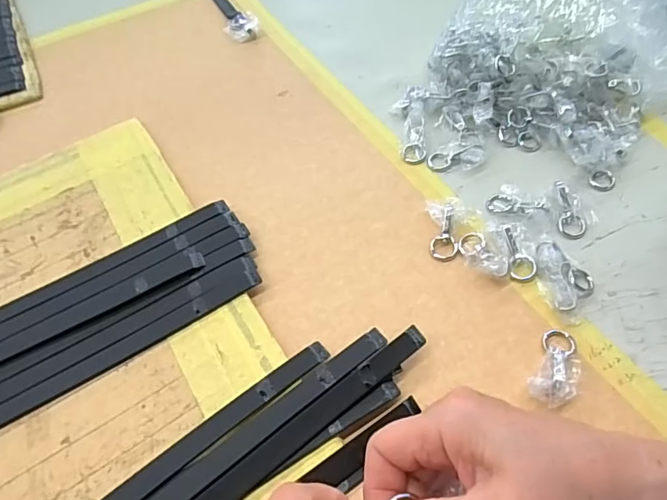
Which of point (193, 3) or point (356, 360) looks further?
point (193, 3)

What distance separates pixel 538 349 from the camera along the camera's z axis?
0.334m

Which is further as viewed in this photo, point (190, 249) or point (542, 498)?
point (190, 249)

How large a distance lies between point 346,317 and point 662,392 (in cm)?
21.7

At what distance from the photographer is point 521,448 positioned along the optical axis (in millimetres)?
207

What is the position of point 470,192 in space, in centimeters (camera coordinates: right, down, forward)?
(12.1, -5.0, 42.4)

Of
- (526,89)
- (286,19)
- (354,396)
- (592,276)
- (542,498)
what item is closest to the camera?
(542,498)

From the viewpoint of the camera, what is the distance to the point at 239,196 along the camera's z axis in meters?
0.447

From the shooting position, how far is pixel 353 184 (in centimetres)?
44.7

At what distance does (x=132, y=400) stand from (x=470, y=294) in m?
0.249

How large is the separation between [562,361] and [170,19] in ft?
1.915

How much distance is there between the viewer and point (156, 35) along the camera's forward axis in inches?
23.65

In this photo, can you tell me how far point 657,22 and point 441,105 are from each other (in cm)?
25.7

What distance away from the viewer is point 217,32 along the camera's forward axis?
0.597m

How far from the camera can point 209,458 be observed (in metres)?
0.307

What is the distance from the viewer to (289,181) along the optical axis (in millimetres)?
457

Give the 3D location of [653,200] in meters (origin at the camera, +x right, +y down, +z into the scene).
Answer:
(0.273, -0.043, 0.401)

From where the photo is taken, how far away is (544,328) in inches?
13.46

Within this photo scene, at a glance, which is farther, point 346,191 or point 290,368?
point 346,191

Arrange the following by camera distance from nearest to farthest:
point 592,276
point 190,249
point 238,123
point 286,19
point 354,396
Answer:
point 354,396 → point 592,276 → point 190,249 → point 238,123 → point 286,19

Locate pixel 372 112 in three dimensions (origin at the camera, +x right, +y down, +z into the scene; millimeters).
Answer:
(39, -139, 497)

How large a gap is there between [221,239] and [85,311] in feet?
0.365

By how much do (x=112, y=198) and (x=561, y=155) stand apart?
1.332ft
